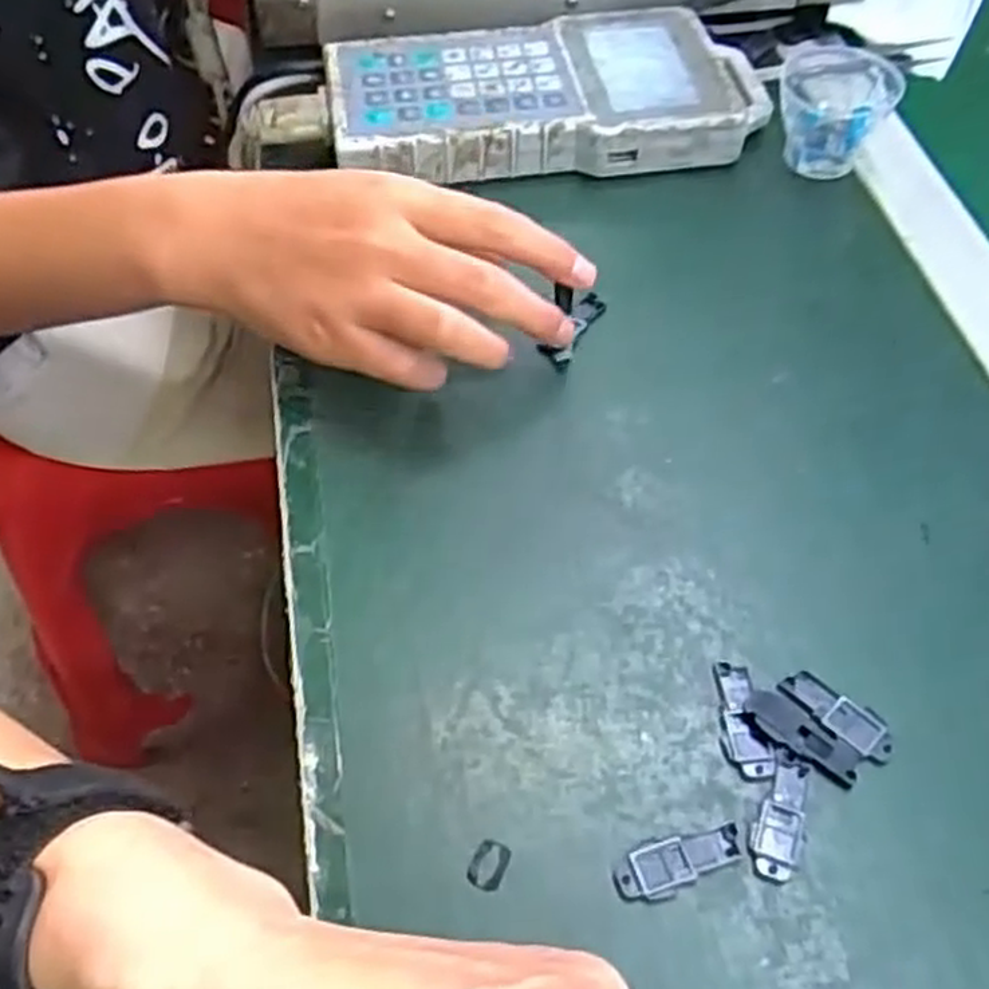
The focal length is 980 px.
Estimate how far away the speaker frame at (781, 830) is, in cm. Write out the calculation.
Edges: (790, 763), (767, 880)
Actual span ≈ 3.7 cm
Apparent span = √((790 - 767)² + (880 - 763)²) = 119 px
Distance = focal length × actual span / apparent span = 980 × 3.7 / 119 = 30.5 cm
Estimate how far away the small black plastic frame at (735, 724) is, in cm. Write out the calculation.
Edges: (720, 661), (757, 781)
Actual span ≈ 4.2 cm
Apparent span = √((757 - 720)² + (781 - 661)²) = 126 px
Distance = focal length × actual span / apparent span = 980 × 4.2 / 126 = 32.7 cm
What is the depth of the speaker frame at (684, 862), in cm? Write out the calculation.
Edges: (613, 881), (740, 849)
Actual span ≈ 4.0 cm
Apparent span = √((740 - 613)² + (881 - 849)²) = 131 px
Distance = focal length × actual span / apparent span = 980 × 4.0 / 131 = 29.9 cm
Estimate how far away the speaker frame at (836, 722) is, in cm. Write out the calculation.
Edges: (788, 676), (891, 755)
Actual span ≈ 4.3 cm
Apparent span = √((891 - 788)² + (755 - 676)²) = 130 px
Distance = focal length × actual span / apparent span = 980 × 4.3 / 130 = 32.4 cm
